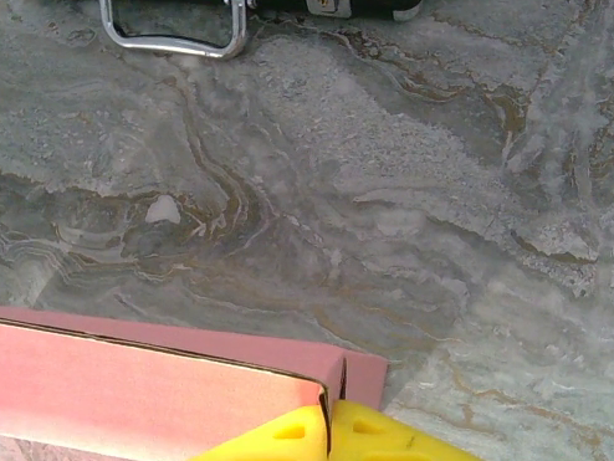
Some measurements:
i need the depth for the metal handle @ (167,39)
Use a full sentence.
The image puts the metal handle @ (167,39) at a depth of 31.5 centimetres.
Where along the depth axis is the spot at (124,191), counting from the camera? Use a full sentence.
The camera sees the spot at (124,191) at a depth of 29.1 centimetres.
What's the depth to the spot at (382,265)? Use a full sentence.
The spot at (382,265) has a depth from the camera of 24.2 centimetres.
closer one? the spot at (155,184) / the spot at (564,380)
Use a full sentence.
Out of the spot at (155,184) and the spot at (564,380), closest to the camera is the spot at (564,380).
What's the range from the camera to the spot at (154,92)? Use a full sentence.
From the lens, the spot at (154,92) is about 31.5 centimetres away.
